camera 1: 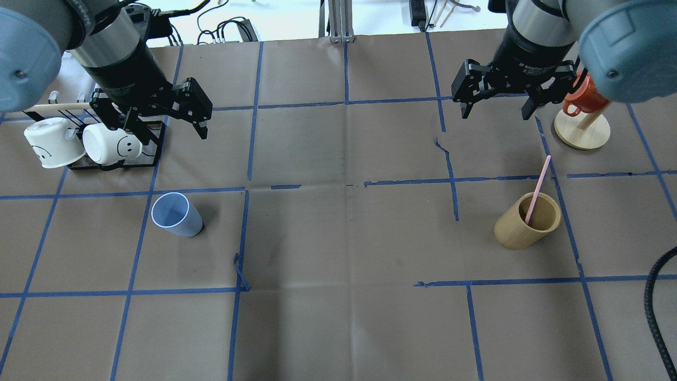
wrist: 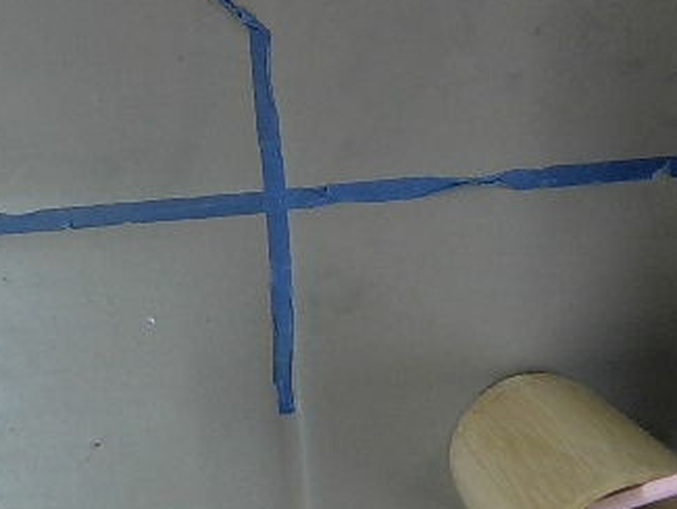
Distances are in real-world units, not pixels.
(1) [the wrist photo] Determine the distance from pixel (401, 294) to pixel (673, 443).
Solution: 0.15 m
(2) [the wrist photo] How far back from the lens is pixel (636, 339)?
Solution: 0.47 m
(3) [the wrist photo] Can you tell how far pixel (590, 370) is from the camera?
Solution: 0.47 m
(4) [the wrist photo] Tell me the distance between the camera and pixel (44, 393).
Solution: 0.44 m
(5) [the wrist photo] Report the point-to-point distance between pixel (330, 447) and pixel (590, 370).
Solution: 0.13 m
